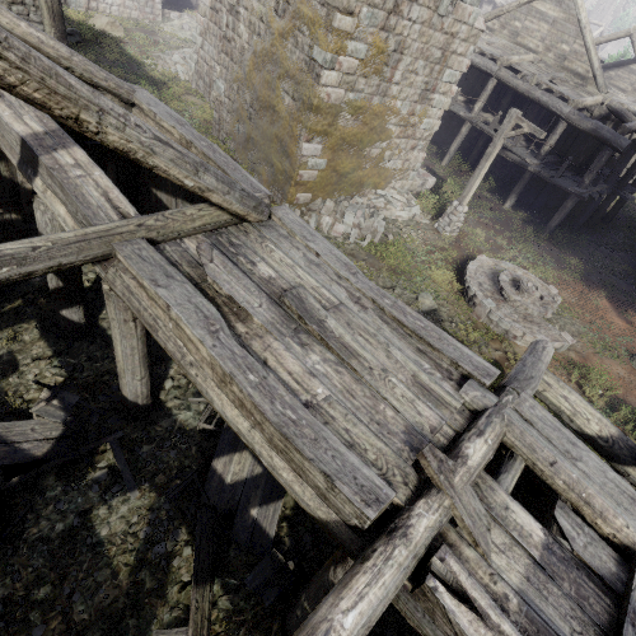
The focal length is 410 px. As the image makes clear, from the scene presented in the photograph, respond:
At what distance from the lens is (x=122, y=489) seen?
7.47 meters

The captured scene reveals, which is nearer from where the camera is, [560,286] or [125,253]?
[125,253]

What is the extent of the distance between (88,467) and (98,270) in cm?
410

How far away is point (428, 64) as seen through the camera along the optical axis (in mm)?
13034

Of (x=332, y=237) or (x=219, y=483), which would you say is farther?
(x=332, y=237)

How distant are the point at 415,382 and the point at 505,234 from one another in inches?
604

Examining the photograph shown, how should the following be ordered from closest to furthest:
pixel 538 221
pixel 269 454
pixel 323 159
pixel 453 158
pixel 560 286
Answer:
pixel 269 454 < pixel 323 159 < pixel 560 286 < pixel 538 221 < pixel 453 158

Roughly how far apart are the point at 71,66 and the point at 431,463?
29.0 ft

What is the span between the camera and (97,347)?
9165 millimetres

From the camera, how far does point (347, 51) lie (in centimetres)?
1120

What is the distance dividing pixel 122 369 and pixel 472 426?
5.69 metres

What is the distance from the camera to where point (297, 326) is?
511 centimetres

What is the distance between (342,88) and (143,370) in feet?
32.0

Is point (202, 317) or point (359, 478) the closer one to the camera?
point (359, 478)

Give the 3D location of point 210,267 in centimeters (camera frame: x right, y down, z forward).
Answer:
(-130, -61, 511)

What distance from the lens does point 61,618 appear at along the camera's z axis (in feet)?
20.5

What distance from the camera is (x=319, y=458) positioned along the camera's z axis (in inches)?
148

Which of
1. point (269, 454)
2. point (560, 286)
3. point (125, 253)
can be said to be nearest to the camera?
point (269, 454)

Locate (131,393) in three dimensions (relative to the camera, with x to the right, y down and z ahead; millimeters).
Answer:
(-3353, 1377, 7619)

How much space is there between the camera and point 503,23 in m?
20.8

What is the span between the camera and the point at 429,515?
11.8 ft

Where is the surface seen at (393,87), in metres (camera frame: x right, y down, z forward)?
(2.44, -7.36, 12.95)

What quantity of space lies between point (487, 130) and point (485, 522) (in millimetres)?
20801
